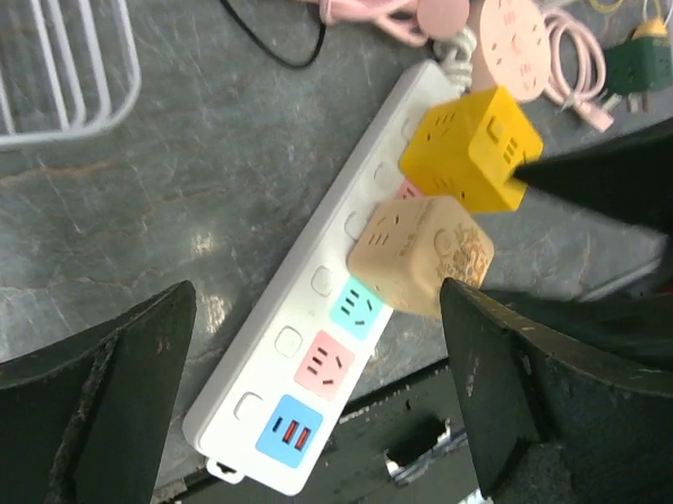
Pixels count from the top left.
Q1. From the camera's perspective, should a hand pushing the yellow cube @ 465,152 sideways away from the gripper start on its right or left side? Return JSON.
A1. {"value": "left"}

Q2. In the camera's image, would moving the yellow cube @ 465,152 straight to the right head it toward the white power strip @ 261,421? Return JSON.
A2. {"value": "no"}

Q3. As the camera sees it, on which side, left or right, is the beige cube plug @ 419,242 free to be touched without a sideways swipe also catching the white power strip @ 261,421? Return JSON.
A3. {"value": "right"}

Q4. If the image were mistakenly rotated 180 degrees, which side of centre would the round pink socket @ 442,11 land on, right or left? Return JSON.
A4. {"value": "left"}

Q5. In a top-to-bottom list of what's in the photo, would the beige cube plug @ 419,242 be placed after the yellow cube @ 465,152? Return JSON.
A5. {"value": "yes"}

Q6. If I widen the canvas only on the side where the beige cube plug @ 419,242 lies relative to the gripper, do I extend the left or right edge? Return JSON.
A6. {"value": "right"}

